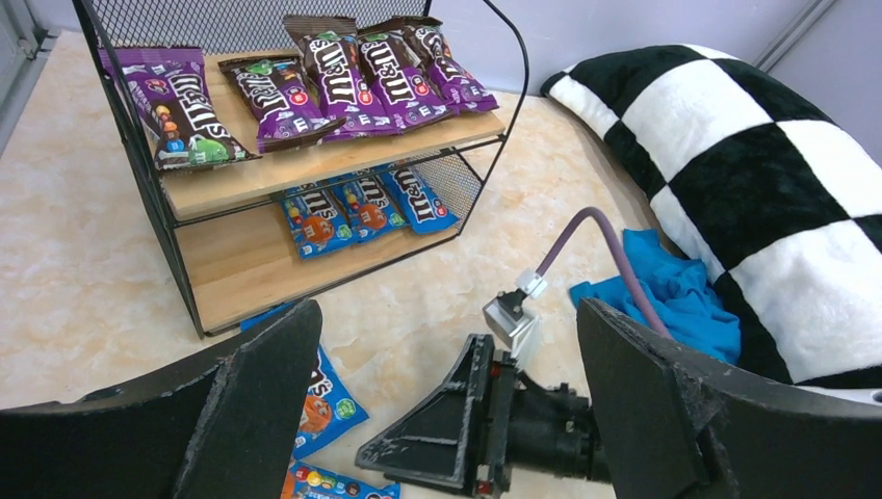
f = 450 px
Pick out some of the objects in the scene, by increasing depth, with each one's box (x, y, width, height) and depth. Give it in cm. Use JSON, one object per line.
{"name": "purple M&M's bag", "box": [114, 48, 145, 122], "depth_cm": 29.5}
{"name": "purple M&M's bag", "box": [218, 56, 127, 97], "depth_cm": 31.9}
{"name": "purple M&M's bag", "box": [284, 16, 113, 124], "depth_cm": 36.3}
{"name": "blue M&M's bag", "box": [240, 307, 128, 151], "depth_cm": 37.1}
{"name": "purple M&M's bag", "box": [358, 19, 98, 113], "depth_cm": 38.1}
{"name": "purple M&M's bag", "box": [395, 17, 104, 95], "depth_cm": 40.0}
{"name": "blue M&M's bag", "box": [281, 184, 75, 75], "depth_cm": 45.3}
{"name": "blue M&M's bag", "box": [332, 170, 76, 72], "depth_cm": 48.6}
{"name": "blue M&M's bag", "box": [380, 168, 78, 66], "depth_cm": 51.6}
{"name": "black white checkered pillow", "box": [542, 46, 340, 342], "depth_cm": 52.1}
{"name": "blue cloth", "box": [570, 230, 171, 134], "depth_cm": 53.8}

